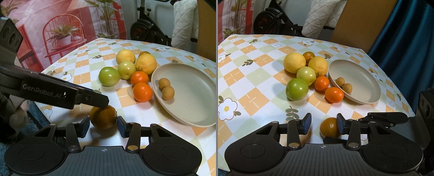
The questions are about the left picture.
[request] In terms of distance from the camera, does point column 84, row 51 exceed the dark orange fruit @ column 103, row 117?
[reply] Yes.
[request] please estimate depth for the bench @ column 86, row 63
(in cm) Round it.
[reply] 37 centimetres.
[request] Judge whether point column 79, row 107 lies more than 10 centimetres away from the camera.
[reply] Yes.
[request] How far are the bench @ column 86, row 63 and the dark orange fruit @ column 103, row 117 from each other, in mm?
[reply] 291 millimetres.
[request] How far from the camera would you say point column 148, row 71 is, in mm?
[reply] 220 millimetres.
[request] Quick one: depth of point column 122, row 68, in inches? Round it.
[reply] 9 inches.
